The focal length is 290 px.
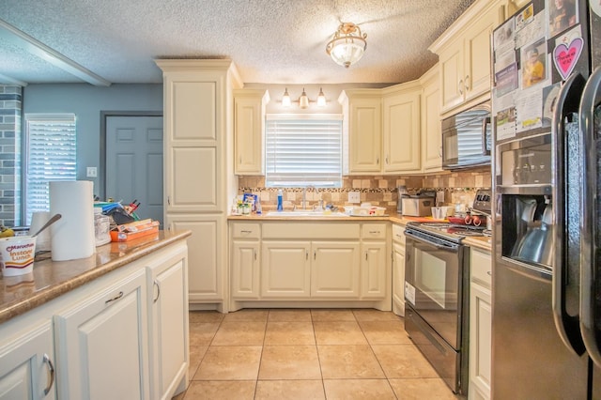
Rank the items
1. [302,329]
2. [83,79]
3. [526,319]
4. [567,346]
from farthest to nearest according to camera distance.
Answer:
[83,79], [302,329], [526,319], [567,346]

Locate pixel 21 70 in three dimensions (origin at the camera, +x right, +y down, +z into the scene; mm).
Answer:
(-2882, -1332, 2947)

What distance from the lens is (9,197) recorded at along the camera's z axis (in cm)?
321

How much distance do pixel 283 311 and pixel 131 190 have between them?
2168mm

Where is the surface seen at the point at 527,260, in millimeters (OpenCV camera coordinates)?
(831, 222, 1047)

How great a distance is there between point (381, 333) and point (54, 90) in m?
4.28

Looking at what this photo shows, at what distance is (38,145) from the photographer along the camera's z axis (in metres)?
3.28

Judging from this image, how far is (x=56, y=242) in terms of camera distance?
3.21 ft

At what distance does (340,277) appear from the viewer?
108 inches

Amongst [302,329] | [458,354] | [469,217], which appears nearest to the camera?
[458,354]

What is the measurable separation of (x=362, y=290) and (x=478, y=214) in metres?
1.22

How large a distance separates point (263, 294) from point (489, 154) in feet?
7.05

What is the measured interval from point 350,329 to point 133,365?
1737mm

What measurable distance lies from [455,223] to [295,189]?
1.75m

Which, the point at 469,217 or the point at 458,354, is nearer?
the point at 458,354

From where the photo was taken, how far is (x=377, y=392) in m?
1.65

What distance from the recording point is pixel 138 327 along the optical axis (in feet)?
3.75

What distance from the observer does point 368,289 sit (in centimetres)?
273

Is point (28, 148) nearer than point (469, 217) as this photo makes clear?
No

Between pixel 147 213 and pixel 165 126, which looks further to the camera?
pixel 147 213

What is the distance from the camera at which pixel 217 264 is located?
269cm

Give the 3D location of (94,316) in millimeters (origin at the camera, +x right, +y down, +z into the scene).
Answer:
(-652, 370, 904)

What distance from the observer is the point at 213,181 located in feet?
8.80
